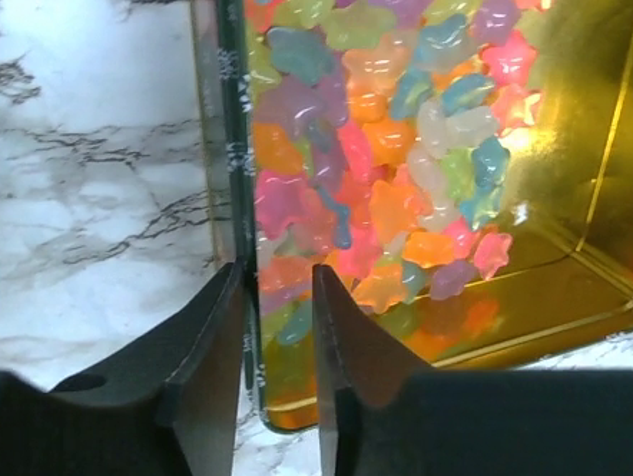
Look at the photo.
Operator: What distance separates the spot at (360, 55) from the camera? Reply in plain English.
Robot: The depth of the spot at (360, 55) is 165 mm.
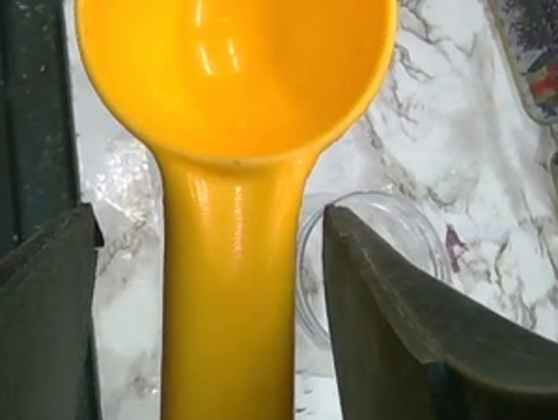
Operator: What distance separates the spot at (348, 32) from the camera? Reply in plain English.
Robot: The depth of the spot at (348, 32) is 133 mm.
